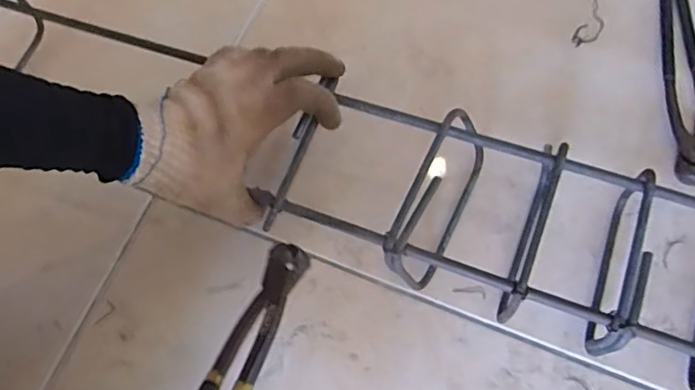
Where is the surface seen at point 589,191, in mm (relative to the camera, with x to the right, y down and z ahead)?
(213, -3, 510)

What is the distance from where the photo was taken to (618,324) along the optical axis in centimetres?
38.9

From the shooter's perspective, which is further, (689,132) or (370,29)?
(370,29)

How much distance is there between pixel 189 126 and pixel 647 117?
40.9 cm

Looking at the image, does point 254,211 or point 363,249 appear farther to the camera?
point 363,249

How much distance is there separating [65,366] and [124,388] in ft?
0.20

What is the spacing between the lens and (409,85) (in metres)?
0.56

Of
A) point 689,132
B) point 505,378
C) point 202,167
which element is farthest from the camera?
point 689,132

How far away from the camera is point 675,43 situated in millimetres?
562

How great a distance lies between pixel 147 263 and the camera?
510 millimetres

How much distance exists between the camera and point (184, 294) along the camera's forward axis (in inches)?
19.54

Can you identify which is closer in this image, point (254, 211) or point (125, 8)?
point (254, 211)

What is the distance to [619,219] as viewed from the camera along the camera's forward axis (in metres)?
0.49

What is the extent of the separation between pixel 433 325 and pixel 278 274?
5.64 inches

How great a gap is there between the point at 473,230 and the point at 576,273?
0.09 meters

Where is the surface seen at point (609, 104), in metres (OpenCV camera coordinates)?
(0.244, -0.085, 0.537)

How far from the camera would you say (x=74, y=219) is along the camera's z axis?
20.87 inches

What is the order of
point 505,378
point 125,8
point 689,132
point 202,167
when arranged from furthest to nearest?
point 125,8, point 689,132, point 505,378, point 202,167

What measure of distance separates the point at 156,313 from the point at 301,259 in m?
0.16

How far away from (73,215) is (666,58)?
1.929 feet

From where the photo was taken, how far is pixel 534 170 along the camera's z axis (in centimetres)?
53.0

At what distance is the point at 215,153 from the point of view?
416 mm

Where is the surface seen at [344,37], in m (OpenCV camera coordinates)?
(-0.003, -0.166, 0.593)
